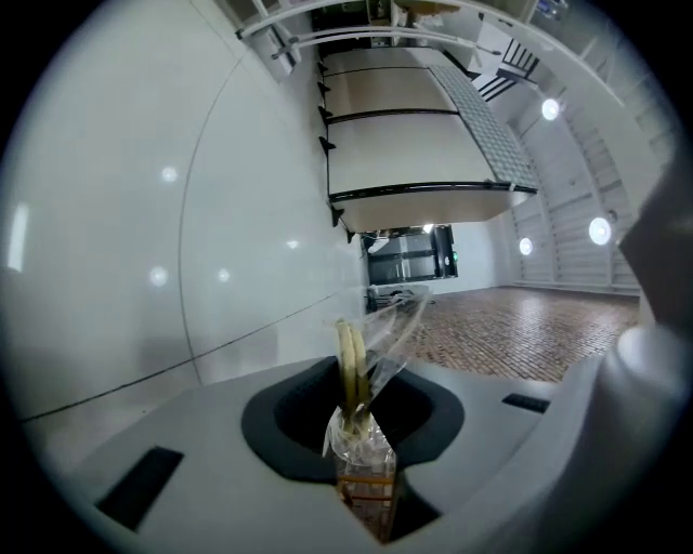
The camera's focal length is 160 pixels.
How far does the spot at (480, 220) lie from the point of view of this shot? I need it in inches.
63.0 inches
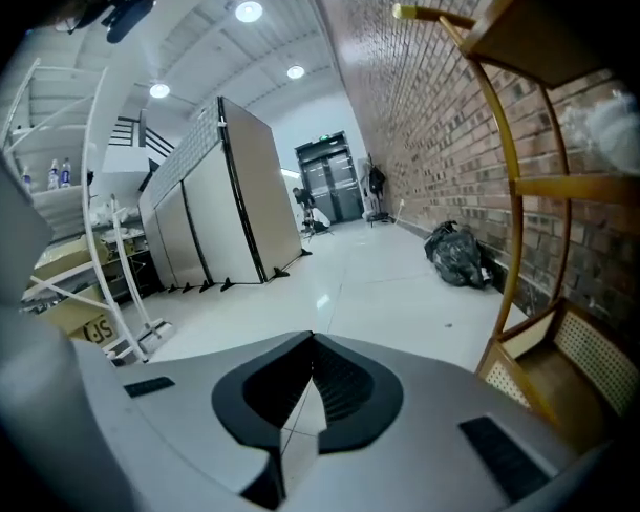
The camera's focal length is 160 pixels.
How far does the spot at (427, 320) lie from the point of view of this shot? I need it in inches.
20.1 inches
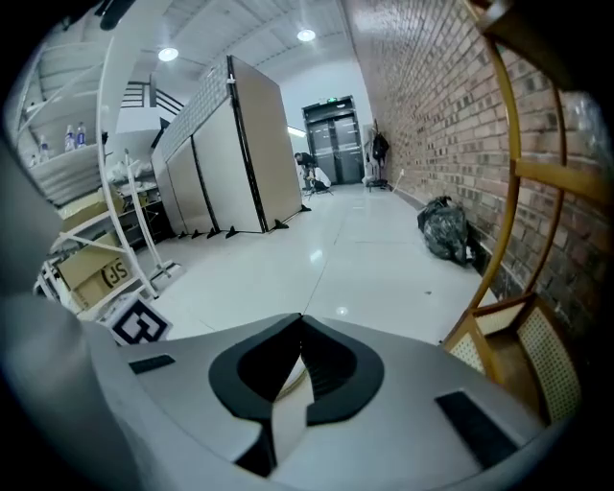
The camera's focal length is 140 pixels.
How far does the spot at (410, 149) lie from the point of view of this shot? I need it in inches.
50.0 inches
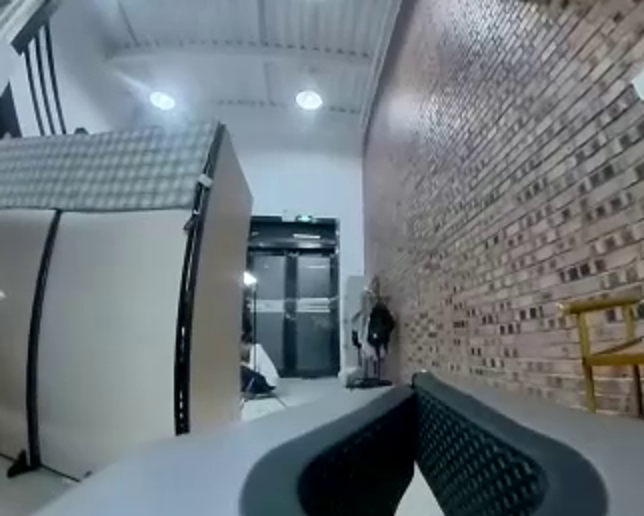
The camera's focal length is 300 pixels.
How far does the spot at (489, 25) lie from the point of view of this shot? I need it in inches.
52.7 inches
